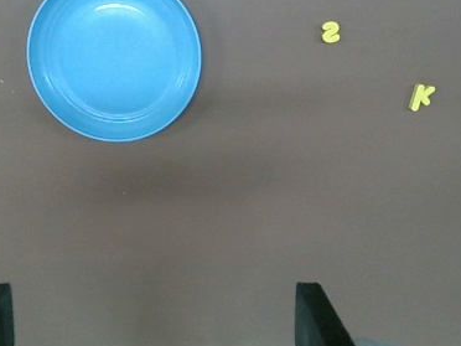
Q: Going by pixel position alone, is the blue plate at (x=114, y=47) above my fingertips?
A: yes
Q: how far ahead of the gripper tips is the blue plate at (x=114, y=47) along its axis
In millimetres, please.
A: around 405 mm
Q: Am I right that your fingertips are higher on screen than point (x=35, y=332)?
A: yes
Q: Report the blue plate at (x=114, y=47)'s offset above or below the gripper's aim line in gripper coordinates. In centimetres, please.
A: 10.2 cm up
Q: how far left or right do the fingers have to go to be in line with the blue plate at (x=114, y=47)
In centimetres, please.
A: 7.3 cm to the left
